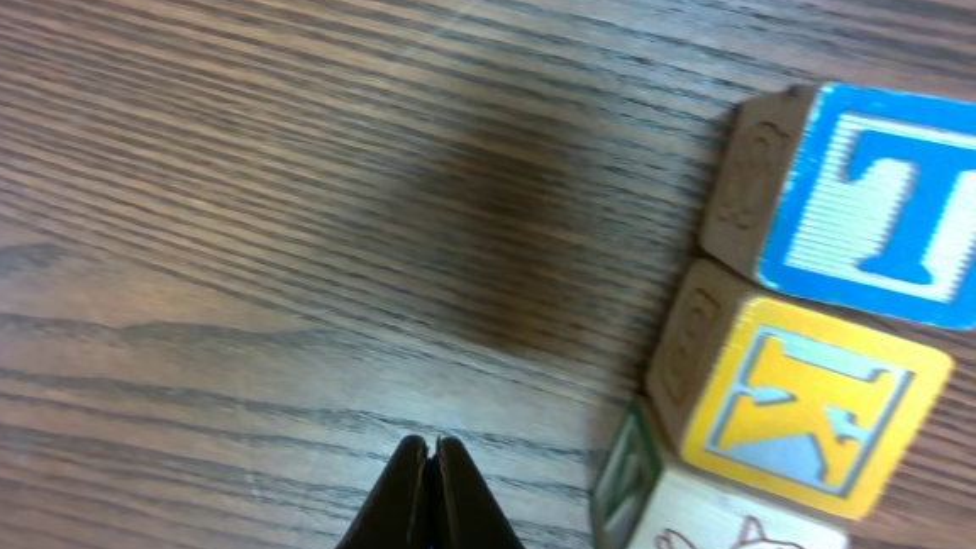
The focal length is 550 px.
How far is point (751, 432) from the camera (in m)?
0.084
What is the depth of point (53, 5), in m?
0.125
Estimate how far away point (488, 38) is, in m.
0.109
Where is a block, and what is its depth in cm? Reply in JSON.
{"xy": [842, 210], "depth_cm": 7.6}
